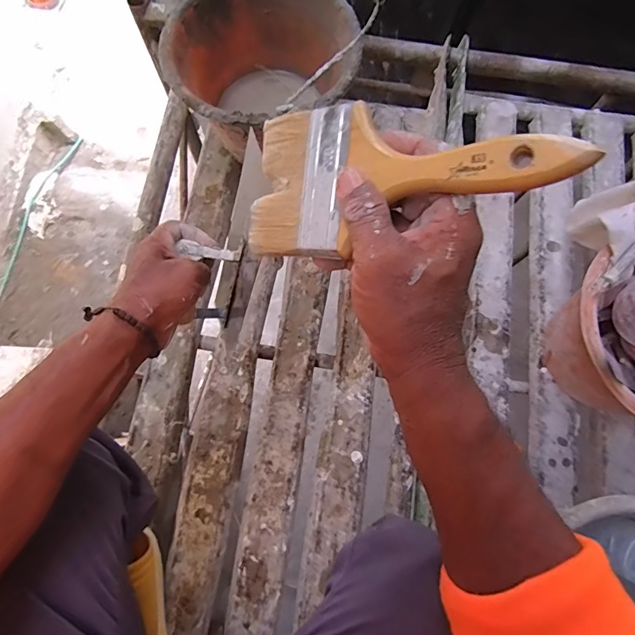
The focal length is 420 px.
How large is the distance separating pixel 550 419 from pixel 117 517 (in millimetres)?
632

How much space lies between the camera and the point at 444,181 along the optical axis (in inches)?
9.12

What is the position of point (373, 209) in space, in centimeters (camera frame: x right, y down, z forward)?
(3.1, -6.0, 23.3)

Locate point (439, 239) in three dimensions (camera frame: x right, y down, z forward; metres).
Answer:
(0.069, -0.043, 0.235)

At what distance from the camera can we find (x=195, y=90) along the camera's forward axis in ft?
2.269

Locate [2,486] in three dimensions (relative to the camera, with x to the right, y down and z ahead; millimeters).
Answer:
(-202, 109, 270)

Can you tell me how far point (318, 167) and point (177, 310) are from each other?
166 millimetres

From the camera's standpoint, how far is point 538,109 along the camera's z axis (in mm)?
848

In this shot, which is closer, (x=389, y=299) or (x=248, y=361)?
(x=389, y=299)

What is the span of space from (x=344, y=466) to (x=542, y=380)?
358 millimetres

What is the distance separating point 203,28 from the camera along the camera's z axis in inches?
26.12

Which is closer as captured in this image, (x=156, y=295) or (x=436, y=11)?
(x=156, y=295)

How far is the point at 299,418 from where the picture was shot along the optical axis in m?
0.663

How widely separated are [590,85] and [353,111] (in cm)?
90.0

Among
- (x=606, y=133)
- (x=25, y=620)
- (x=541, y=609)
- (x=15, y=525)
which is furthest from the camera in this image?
(x=606, y=133)

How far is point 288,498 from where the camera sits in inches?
24.96

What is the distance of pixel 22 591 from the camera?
31.7cm

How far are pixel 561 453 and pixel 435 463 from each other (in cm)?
54.6

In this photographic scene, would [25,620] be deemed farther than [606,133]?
No

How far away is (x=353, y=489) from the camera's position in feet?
2.112

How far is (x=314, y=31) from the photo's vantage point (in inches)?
26.93

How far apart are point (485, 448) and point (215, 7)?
0.738 metres

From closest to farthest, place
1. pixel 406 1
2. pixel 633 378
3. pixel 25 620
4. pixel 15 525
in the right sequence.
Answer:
pixel 15 525 < pixel 25 620 < pixel 633 378 < pixel 406 1
